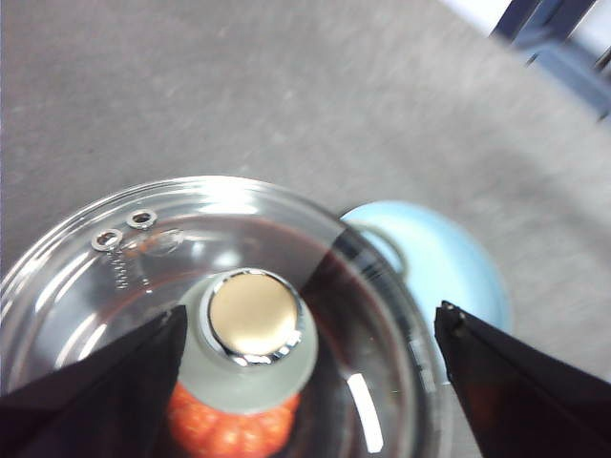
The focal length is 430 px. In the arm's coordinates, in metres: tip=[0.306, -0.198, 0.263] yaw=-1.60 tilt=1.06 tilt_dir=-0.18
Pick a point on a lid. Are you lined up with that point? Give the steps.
Lid: at (331, 358)
Spot straight below the gripper: (268, 400)
Error right in the picture ≈ 0.054 m
Error up in the picture ≈ 0.057 m
Picture right, in the arm's axes = (cos(yaw), sin(yaw)) = (cos(-1.60), sin(-1.60)) = (-0.029, -1.000)
Picture up, in the arm's axes = (-sin(yaw), cos(yaw)) = (1.000, -0.029)
Move = error right × picture right + error up × picture up = 0.054 × (-0.029, -1.000) + 0.057 × (1.000, -0.029) = (0.055, -0.056) m
Target = tip + move = (0.306, -0.198) + (0.055, -0.056) = (0.361, -0.254) m
Distance to move = √(0.055² + (-0.056)²) = 0.078 m
Lined up (within 0.02 m)? 0.078 ≥ 0.02, so no
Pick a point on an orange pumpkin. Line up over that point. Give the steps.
Orange pumpkin: at (208, 433)
Spot straight below the gripper: (268, 400)
Error right in the picture ≈ -0.023 m
Error up in the picture ≈ -0.010 m
Picture right, in the arm's axes = (cos(yaw), sin(yaw)) = (cos(-1.60), sin(-1.60)) = (-0.029, -1.000)
Picture up, in the arm's axes = (-sin(yaw), cos(yaw)) = (1.000, -0.029)
Move = error right × picture right + error up × picture up = -0.023 × (-0.029, -1.000) + (-0.010) × (1.000, -0.029) = (-0.009, 0.023) m
Target = tip + move = (0.306, -0.198) + (-0.009, 0.023) = (0.297, -0.175) m
Distance to move = √((-0.009)² + 0.023²) = 0.025 m
Lined up to begin with (within 0.02 m)? 0.025 ≥ 0.02, so no
